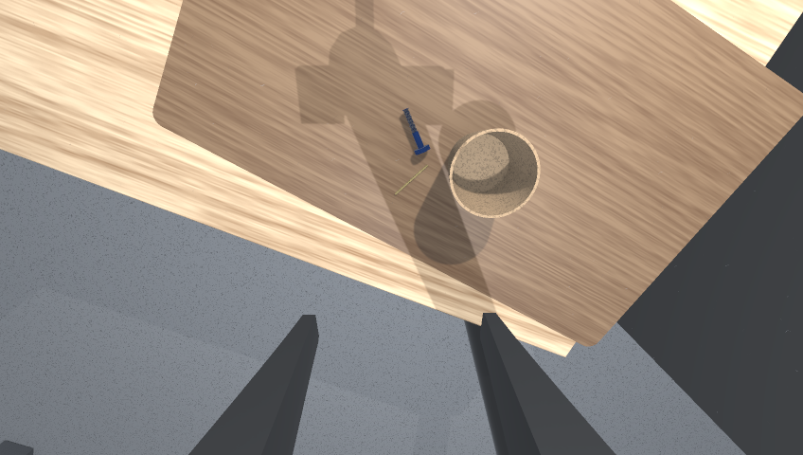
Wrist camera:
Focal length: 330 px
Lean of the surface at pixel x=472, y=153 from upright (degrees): 90
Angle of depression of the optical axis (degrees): 71
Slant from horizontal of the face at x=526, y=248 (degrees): 0
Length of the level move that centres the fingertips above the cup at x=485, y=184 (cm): 9
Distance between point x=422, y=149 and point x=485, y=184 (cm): 9
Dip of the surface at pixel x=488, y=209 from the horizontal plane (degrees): 86
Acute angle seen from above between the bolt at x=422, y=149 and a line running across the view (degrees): 66
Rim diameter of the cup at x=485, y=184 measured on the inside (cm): 8
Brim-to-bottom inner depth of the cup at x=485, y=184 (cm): 8
